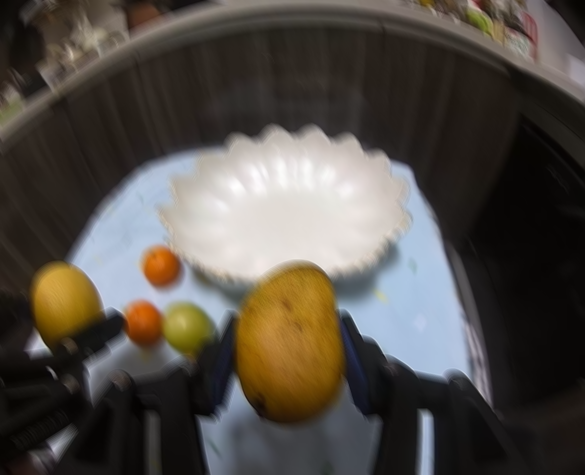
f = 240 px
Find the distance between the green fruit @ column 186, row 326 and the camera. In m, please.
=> Roughly 0.18 m
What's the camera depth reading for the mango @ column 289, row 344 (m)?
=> Roughly 0.08 m
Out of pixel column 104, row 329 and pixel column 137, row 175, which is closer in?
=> Pixel column 104, row 329
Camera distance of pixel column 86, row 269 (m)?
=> Roughly 0.26 m
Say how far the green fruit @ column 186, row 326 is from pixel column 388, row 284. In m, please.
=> Roughly 0.20 m
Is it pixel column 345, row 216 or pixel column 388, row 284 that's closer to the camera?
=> Pixel column 388, row 284
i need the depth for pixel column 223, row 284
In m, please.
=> Roughly 0.20 m
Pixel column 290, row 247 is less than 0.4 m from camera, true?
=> Yep
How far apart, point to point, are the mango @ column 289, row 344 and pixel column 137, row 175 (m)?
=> Roughly 0.51 m
